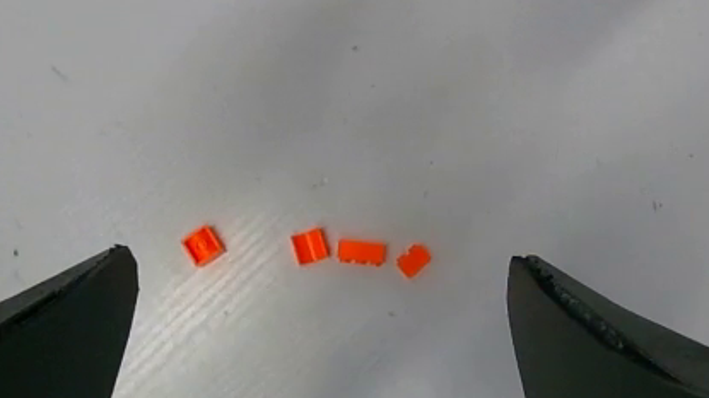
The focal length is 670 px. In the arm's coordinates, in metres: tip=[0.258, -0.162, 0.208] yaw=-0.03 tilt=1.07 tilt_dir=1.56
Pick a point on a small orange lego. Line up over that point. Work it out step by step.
Small orange lego: pixel (202, 245)
Going straight down, the gripper lands at: (348, 291)
Offset right in the picture ≈ -0.076 m
Offset up in the picture ≈ 0.022 m
Picture right, in the arm's axes = (cos(yaw), sin(yaw)) = (cos(-0.03), sin(-0.03)) = (1.000, -0.030)
Picture up, in the arm's axes = (-sin(yaw), cos(yaw)) = (0.030, 1.000)
Move = offset right · picture right + offset up · picture up = -0.076 · (1.000, -0.030) + 0.022 · (0.030, 1.000) = (-0.075, 0.024) m
New position = tip + move = (0.258, -0.162) + (-0.075, 0.024) = (0.183, -0.138) m
Length of the move = √((-0.075)² + 0.024²) = 0.079 m
Lined up before moving (within 0.02 m)? 0.079 ≥ 0.02, so no
